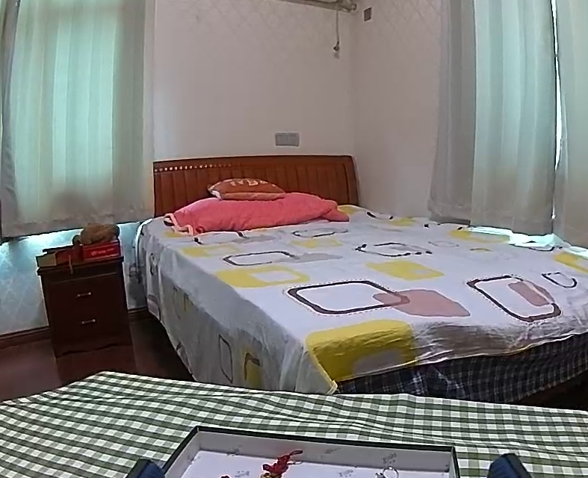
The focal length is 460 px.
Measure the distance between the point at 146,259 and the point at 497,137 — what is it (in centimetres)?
177.5

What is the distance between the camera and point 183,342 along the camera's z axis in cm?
156.3

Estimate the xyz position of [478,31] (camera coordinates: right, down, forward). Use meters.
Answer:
(0.848, -1.054, 1.940)

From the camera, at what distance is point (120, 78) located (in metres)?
2.426

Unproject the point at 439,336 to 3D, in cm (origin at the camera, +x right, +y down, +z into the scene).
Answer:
(28.7, 18.5, 85.5)

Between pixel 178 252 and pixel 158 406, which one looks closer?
pixel 158 406

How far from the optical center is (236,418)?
2.057 feet

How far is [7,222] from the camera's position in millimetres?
2184

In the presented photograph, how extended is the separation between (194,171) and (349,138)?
1.149m

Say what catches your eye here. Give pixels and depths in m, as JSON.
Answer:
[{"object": "red charm", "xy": [283, 463], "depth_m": 0.498}]

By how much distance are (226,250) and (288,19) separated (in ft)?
6.618

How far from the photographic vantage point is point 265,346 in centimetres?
87.8

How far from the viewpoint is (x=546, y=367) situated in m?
1.031

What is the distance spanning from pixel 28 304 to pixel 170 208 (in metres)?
1.029

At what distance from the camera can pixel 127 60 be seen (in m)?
2.413

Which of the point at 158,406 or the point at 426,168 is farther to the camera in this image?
the point at 426,168

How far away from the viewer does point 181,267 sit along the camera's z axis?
63.30 inches

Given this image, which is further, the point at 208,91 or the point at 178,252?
the point at 208,91
